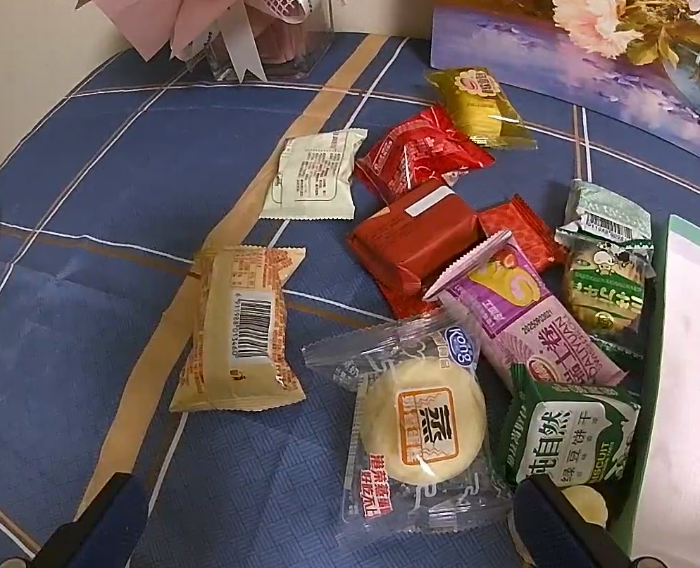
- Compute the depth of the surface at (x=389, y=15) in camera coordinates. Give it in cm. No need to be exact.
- About 45 centimetres.
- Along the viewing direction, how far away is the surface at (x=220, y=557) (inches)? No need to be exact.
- About 7 inches.
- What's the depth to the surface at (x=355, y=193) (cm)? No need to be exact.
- About 30 centimetres.
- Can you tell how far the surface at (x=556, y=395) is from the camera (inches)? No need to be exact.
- About 6 inches.
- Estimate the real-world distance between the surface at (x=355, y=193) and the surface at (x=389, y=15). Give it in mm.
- About 306 millimetres.
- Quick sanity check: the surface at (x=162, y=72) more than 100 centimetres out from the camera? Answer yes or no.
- No.
